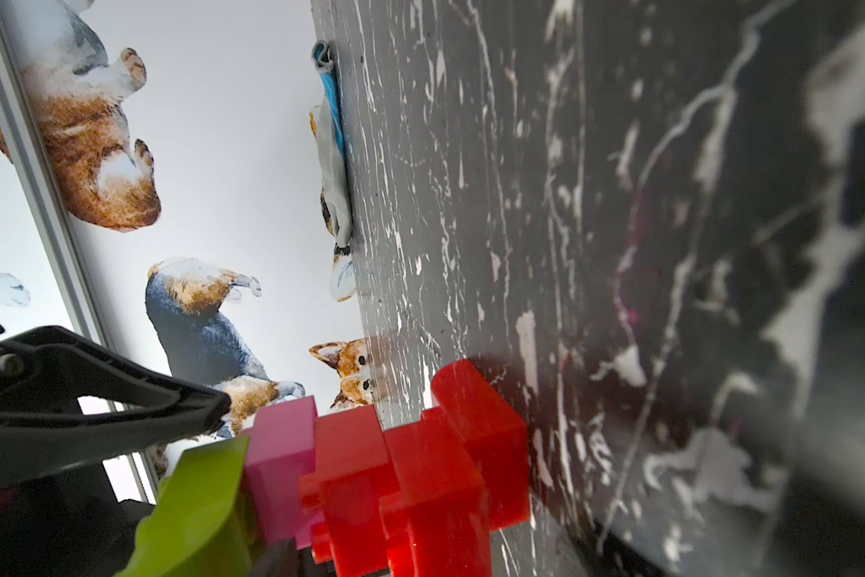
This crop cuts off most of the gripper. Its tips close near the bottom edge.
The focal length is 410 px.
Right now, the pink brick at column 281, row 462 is 2 in from the gripper tips.
